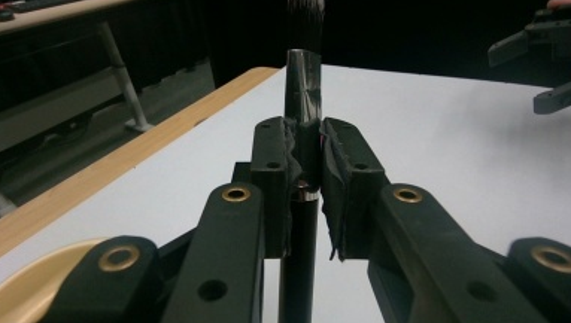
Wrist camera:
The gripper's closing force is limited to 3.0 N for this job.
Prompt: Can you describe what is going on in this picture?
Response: A dark robot gripper is holding a brush upright between its two padded jaws. Below it is a white surface with a wooden edge, and part of a pale yellow curved object shows at the lower left. Part of another dark gripper is visible at the upper right.

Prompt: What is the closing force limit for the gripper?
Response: The closing force limit is 3.0 N.

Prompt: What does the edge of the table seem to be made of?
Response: Light wood

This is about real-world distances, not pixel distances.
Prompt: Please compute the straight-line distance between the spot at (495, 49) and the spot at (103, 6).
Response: 114.4 centimeters

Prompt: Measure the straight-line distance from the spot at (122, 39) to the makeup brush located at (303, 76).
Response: 237.2 centimeters

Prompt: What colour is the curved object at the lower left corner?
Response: Pale yellow

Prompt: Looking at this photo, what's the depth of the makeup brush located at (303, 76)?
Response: 10.3 centimeters

